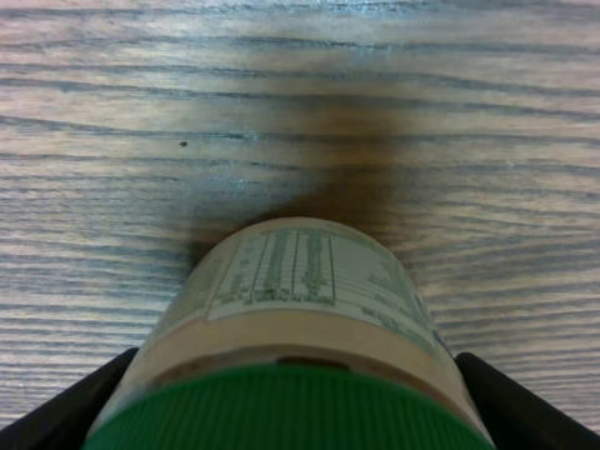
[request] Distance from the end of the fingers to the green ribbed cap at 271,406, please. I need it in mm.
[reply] I'd put it at 46 millimeters.
